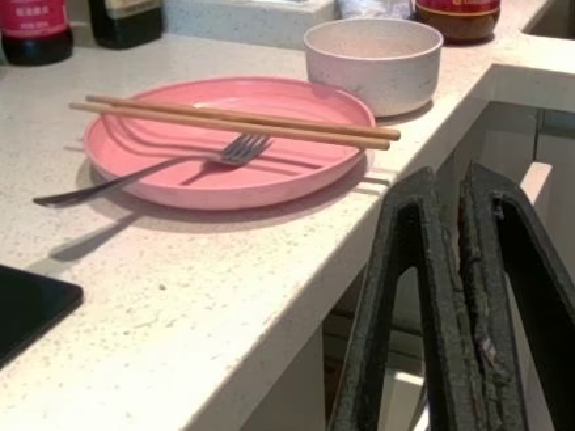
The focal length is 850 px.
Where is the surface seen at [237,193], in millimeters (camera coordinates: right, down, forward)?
(-31, -14, 549)

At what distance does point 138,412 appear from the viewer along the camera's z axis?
40.3 centimetres

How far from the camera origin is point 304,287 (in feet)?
1.616

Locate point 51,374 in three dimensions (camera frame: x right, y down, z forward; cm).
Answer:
(-11.5, 7.8, 43.1)

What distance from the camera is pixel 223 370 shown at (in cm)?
42.8

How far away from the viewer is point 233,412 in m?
0.438

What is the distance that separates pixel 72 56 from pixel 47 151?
9.22 inches

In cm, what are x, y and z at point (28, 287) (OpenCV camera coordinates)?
(-14.3, 4.0, 48.8)

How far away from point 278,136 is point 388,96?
0.125 m

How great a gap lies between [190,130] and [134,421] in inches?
12.04

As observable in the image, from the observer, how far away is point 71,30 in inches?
37.25

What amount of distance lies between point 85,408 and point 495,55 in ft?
1.932

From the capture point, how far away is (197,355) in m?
0.439

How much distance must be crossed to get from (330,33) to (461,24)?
0.169 m

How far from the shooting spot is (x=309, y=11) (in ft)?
2.821

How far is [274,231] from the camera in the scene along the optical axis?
546mm

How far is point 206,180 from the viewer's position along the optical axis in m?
0.592

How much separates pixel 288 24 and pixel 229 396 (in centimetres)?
52.8
